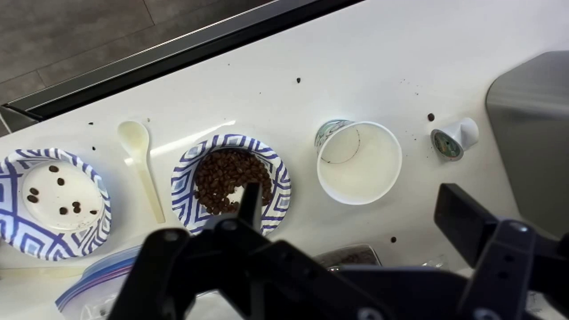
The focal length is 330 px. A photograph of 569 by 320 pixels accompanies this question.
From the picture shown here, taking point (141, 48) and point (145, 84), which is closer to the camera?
point (145, 84)

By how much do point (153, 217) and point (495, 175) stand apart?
1.590ft

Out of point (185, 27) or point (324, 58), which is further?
point (185, 27)

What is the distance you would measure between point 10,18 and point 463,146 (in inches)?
57.70

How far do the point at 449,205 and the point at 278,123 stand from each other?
297 millimetres

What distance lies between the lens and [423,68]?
16.46 inches

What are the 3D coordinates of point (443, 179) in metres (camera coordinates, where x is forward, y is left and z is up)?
(0.463, -0.222, -0.026)

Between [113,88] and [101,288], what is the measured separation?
0.261m

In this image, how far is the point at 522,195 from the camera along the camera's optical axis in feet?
1.567

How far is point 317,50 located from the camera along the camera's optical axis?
40.5cm

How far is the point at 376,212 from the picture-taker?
0.470 metres

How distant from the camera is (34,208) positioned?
421 millimetres

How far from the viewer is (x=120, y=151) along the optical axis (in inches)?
16.50

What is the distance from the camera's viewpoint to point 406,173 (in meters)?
0.457

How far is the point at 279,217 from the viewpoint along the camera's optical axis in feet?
1.408

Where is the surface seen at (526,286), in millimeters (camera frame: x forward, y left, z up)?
(82, -60, -32)

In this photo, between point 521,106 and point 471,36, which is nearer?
point 521,106

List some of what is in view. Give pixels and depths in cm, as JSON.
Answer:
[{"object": "spoon", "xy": [144, 173], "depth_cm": 42.4}, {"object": "k-cup", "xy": [455, 136], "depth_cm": 40.7}]
